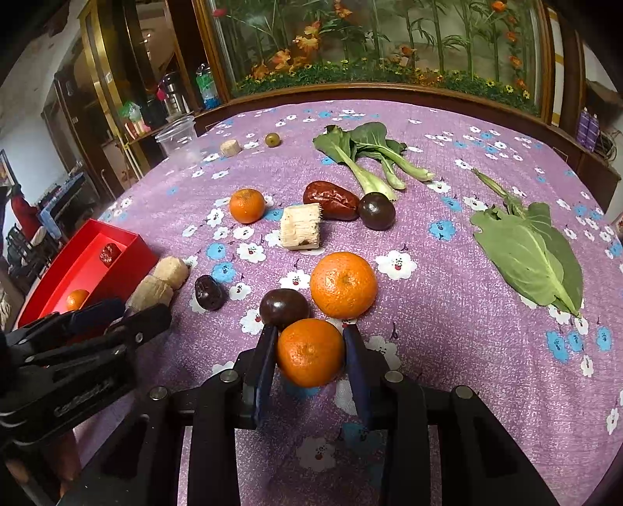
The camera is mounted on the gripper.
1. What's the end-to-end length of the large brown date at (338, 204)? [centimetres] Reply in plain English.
The true length of the large brown date at (338, 204), not its pixel size, is 4.7 cm.
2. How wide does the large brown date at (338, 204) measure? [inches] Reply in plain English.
The large brown date at (338, 204) is roughly 1.1 in across.
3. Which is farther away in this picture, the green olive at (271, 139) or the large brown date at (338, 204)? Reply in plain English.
Comparing the green olive at (271, 139) with the large brown date at (338, 204), the object at greater depth is the green olive.
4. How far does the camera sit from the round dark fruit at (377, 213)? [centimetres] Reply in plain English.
Seen from the camera, the round dark fruit at (377, 213) lies at a depth of 16.4 cm.
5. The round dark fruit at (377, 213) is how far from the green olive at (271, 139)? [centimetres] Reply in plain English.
The 3D distance between the green olive at (271, 139) and the round dark fruit at (377, 213) comes to 24.9 cm.
